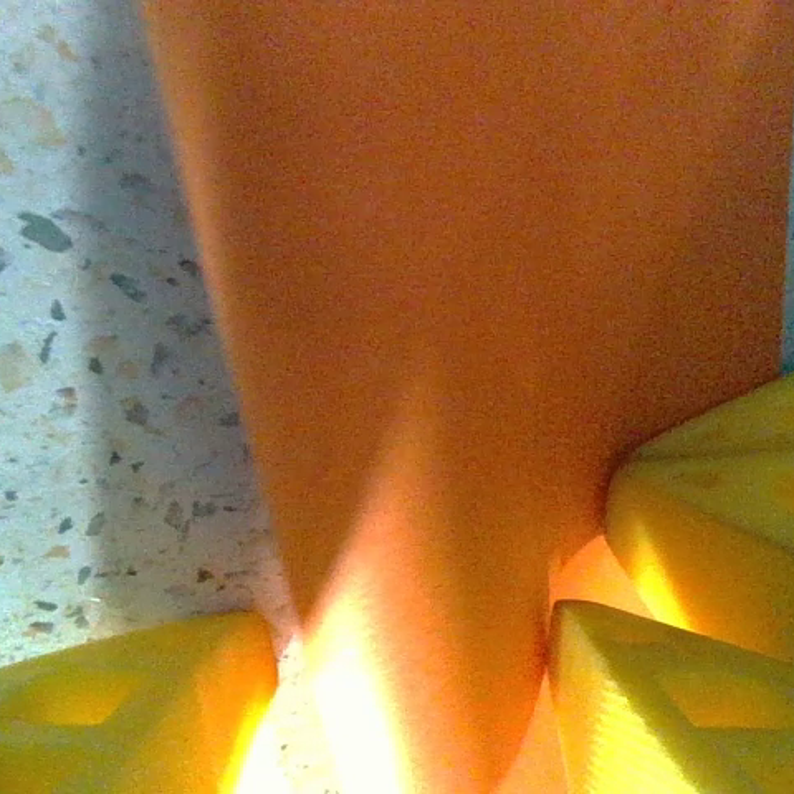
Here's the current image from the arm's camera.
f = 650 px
Q: What forward advance puts the fingertips level with the orange sheet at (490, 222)?
A. 14 mm
B. 144 mm
C. 30 mm
D. 66 mm
A: A
Q: Looking through the gripper camera, what's the vertical distance between the gripper's aim line and the orange sheet?
A. up: 56 mm
B. down: 56 mm
A: A
Q: so is the orange sheet left of the tool tip or what
A. Yes
B. No
A: B
